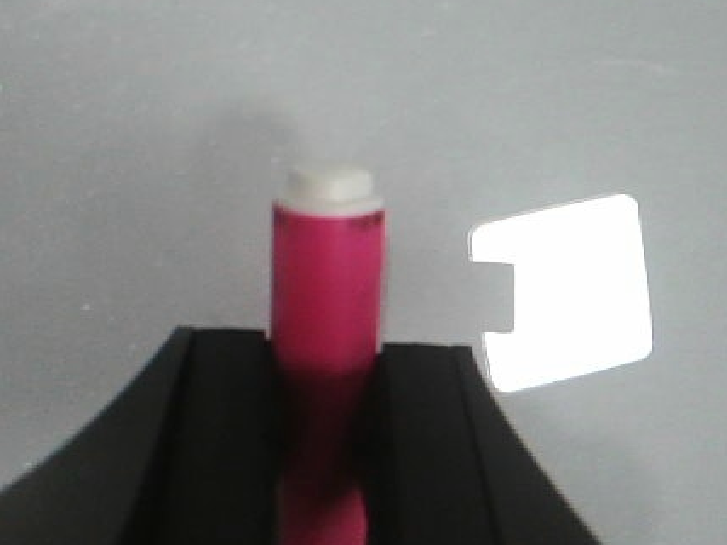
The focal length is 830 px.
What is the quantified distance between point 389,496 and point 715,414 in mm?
88

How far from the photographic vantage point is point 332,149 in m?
0.126

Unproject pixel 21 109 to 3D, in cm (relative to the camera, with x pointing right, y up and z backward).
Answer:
(-4.9, 2.3, -11.6)

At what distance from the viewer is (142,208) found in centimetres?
12.3

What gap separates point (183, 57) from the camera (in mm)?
118

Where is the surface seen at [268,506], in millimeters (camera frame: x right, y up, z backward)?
(-9, -23, -84)

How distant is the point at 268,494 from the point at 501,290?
0.064 m

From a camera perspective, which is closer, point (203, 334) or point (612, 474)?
point (203, 334)

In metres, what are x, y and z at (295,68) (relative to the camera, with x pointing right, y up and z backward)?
(-0.010, 0.030, -0.122)

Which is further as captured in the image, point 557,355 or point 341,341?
point 557,355

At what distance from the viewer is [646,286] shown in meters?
0.142

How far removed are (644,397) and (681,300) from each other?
18mm

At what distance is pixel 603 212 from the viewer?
13.8 cm

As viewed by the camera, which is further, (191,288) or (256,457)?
(191,288)

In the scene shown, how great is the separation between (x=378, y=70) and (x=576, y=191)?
38mm

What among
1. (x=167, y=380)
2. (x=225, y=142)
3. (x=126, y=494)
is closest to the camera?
(x=126, y=494)

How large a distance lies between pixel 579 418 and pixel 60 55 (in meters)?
0.102

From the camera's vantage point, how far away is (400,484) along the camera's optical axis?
8.6cm

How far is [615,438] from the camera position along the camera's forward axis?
14.9 cm

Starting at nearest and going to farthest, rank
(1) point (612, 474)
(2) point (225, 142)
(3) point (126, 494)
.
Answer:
(3) point (126, 494)
(2) point (225, 142)
(1) point (612, 474)

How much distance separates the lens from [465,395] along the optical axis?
0.103m

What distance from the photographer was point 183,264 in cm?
12.6

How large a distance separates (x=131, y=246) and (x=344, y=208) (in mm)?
42
